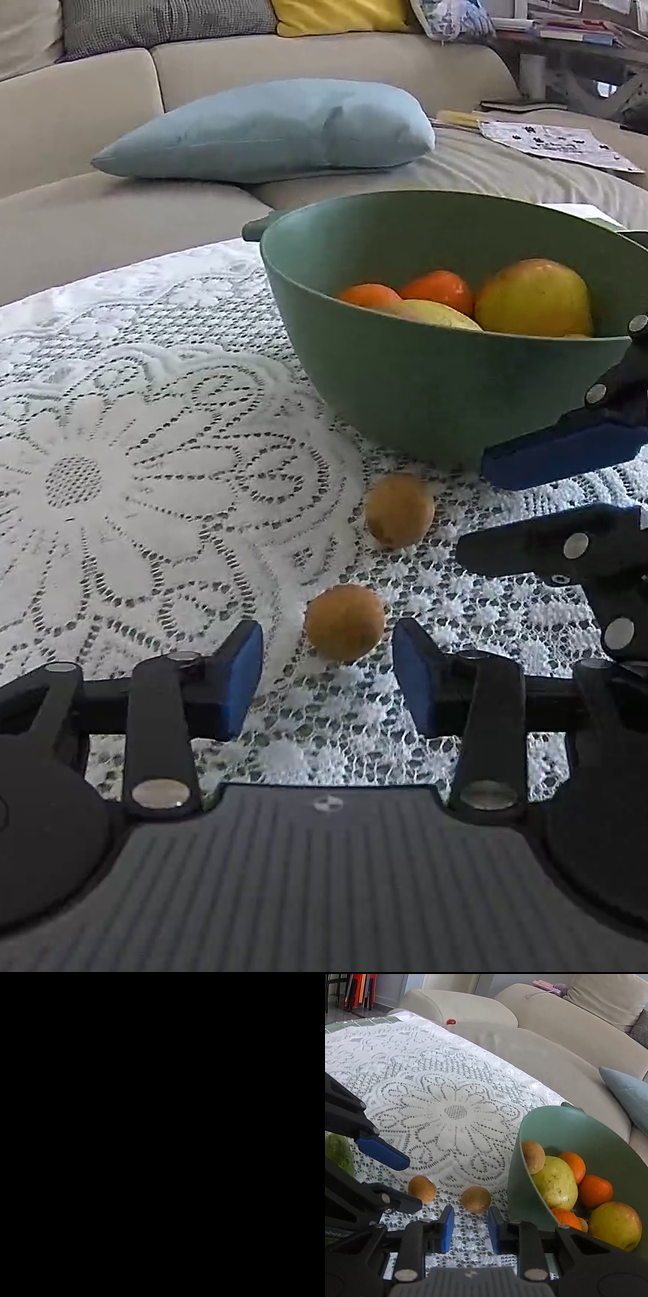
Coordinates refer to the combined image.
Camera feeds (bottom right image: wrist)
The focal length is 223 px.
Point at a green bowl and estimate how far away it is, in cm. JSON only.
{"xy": [602, 1134], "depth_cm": 24.0}
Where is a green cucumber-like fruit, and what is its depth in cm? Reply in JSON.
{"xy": [338, 1153], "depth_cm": 16.9}
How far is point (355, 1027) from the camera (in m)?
0.459
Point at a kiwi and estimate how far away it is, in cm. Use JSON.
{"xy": [533, 1153], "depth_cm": 17.2}
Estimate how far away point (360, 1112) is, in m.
0.164
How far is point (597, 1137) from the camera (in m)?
0.243
